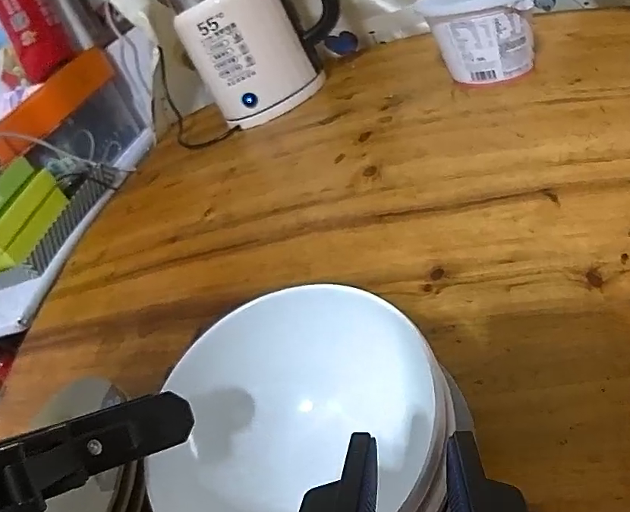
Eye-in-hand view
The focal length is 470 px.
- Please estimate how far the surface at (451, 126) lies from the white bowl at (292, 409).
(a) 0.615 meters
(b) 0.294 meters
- b
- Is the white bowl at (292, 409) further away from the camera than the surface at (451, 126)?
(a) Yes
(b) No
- b
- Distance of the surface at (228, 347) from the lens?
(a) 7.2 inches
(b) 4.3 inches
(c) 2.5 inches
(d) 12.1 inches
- a
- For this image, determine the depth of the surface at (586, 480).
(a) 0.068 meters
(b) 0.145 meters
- b
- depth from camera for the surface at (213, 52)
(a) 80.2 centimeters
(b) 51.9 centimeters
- b
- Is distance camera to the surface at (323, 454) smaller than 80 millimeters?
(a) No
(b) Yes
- a
